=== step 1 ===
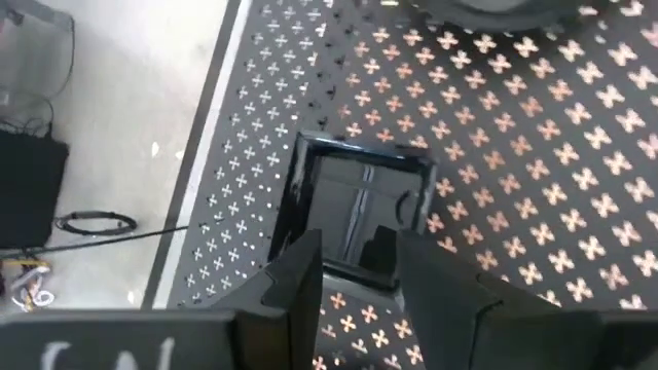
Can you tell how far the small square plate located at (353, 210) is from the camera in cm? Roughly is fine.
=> Looks like 15 centimeters.
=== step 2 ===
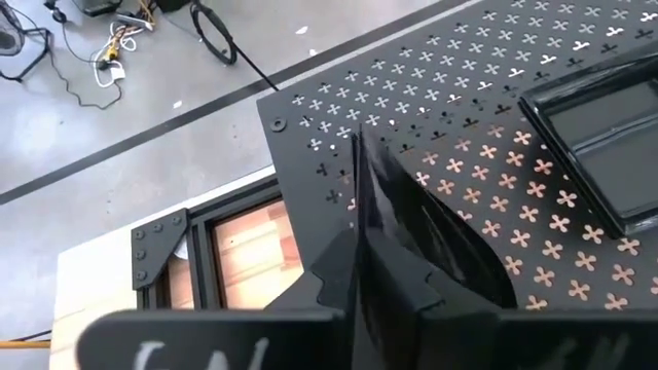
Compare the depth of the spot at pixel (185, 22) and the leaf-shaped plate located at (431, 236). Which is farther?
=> That would be the spot at pixel (185, 22).
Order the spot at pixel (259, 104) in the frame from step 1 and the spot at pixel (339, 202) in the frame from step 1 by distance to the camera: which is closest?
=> Should be the spot at pixel (339, 202) in the frame from step 1.
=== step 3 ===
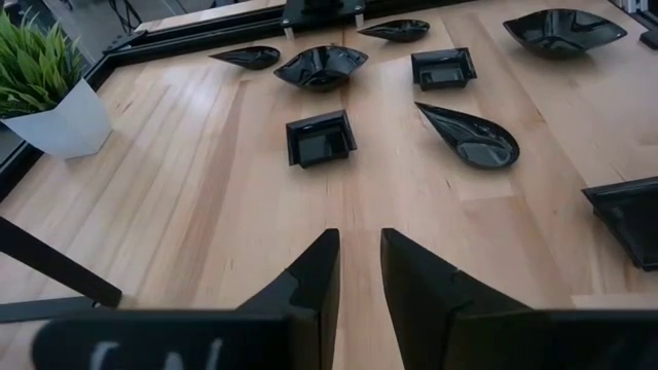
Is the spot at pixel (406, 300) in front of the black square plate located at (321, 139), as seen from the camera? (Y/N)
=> Y.
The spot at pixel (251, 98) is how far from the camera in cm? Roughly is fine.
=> Estimated at 41 centimeters.
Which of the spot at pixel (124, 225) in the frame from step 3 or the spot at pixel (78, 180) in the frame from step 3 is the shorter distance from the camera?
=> The nearer one is the spot at pixel (124, 225) in the frame from step 3.
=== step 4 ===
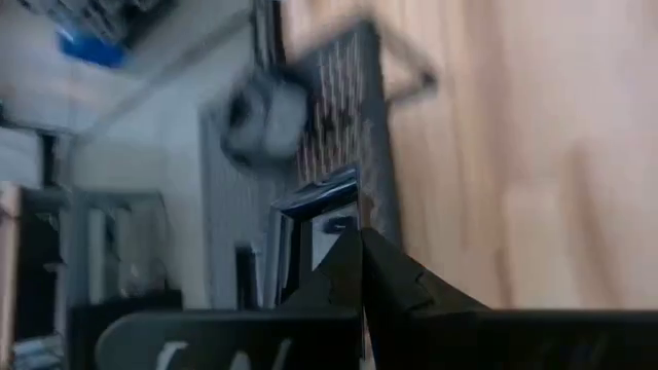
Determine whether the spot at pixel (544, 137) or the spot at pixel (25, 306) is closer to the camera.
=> Should be the spot at pixel (544, 137).
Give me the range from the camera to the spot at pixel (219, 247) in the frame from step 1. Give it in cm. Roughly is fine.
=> I'd say 18 centimeters.
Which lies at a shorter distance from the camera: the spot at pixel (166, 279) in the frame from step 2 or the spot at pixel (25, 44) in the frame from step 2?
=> The nearer one is the spot at pixel (166, 279) in the frame from step 2.
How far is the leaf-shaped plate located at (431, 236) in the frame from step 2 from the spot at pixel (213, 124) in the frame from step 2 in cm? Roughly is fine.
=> About 152 centimeters, straight-line.
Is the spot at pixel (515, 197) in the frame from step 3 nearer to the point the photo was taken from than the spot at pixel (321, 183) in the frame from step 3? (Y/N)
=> Y.
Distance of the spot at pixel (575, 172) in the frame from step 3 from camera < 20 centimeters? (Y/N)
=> N.
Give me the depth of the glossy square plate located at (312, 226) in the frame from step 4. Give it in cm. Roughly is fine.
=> Maybe 24 centimeters.
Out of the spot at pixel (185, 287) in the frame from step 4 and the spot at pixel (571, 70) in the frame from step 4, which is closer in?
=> It's the spot at pixel (571, 70) in the frame from step 4.
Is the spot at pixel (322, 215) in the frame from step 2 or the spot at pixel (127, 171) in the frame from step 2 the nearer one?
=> That would be the spot at pixel (322, 215) in the frame from step 2.
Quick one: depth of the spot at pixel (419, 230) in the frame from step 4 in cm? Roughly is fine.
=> I'd say 33 centimeters.
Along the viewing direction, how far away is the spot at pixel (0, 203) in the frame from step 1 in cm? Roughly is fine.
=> Roughly 156 centimeters from the viewpoint.
